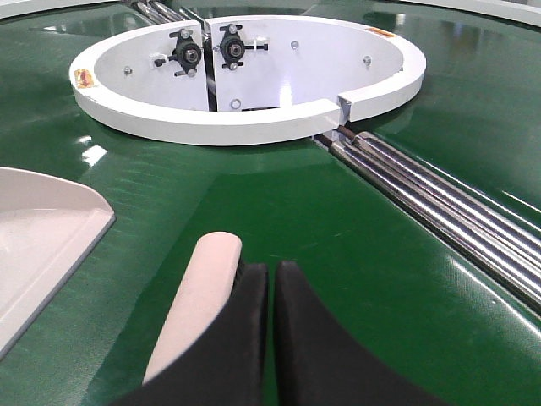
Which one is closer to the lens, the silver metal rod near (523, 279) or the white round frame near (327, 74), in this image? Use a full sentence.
In the comparison between the silver metal rod near (523, 279) and the white round frame near (327, 74), the closer to the camera is the silver metal rod.
